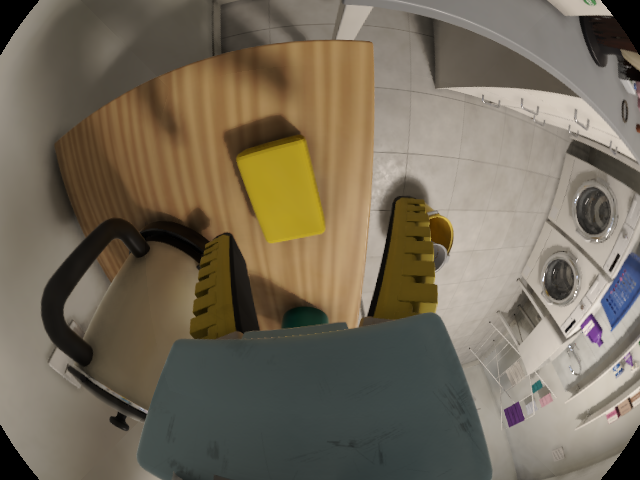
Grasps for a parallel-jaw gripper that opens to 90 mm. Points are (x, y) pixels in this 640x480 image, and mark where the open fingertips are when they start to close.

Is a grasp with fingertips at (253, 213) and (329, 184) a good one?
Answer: Yes

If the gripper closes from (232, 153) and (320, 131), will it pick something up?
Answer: No

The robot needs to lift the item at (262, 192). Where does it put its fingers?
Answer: [[246, 197], [327, 178]]

